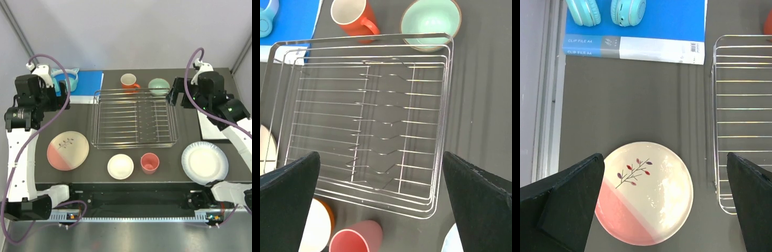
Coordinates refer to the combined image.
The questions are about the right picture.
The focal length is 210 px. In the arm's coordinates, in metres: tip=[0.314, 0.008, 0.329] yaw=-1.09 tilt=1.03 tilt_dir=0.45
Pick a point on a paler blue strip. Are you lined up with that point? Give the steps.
Paler blue strip: at (592, 41)
Where the gripper would land if it went straight down: (661, 162)
Offset right in the picture ≈ -0.152 m
Offset up in the picture ≈ 0.265 m
Picture right, in the arm's axes = (cos(yaw), sin(yaw)) = (cos(-1.09), sin(-1.09)) = (0.462, -0.887)
Picture up, in the arm's axes = (-sin(yaw), cos(yaw)) = (0.887, 0.462)
Move = offset right * picture right + offset up * picture up = -0.152 * (0.462, -0.887) + 0.265 * (0.887, 0.462) = (0.165, 0.257) m
New position = tip + move = (0.314, 0.008) + (0.165, 0.257) = (0.479, 0.265) m
Length of the move = sqrt(0.165^2 + 0.257^2) = 0.305 m
Lined up (within 0.02 m)? 0.305 >= 0.02, so no
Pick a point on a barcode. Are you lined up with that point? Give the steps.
Barcode: at (692, 48)
Where the gripper would land if it went straight down: (661, 162)
Offset right in the picture ≈ 0.070 m
Offset up in the picture ≈ 0.252 m
Picture right, in the arm's axes = (cos(yaw), sin(yaw)) = (cos(-1.09), sin(-1.09)) = (0.462, -0.887)
Picture up, in the arm's axes = (-sin(yaw), cos(yaw)) = (0.887, 0.462)
Move = offset right * picture right + offset up * picture up = 0.070 * (0.462, -0.887) + 0.252 * (0.887, 0.462) = (0.256, 0.054) m
New position = tip + move = (0.314, 0.008) + (0.256, 0.054) = (0.570, 0.062) m
Length of the move = sqrt(0.256^2 + 0.054^2) = 0.262 m
Lined up (within 0.02 m)? 0.262 >= 0.02, so no
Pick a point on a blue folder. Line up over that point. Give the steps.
Blue folder: at (650, 22)
Where the gripper would land if it went straight down: (661, 162)
Offset right in the picture ≈ -0.023 m
Offset up in the picture ≈ 0.315 m
Picture right, in the arm's axes = (cos(yaw), sin(yaw)) = (cos(-1.09), sin(-1.09)) = (0.462, -0.887)
Picture up, in the arm's axes = (-sin(yaw), cos(yaw)) = (0.887, 0.462)
Move = offset right * picture right + offset up * picture up = -0.023 * (0.462, -0.887) + 0.315 * (0.887, 0.462) = (0.269, 0.166) m
New position = tip + move = (0.314, 0.008) + (0.269, 0.166) = (0.583, 0.174) m
Length of the move = sqrt(0.269^2 + 0.166^2) = 0.316 m
Lined up before the move (within 0.02 m)? 0.316 >= 0.02, so no
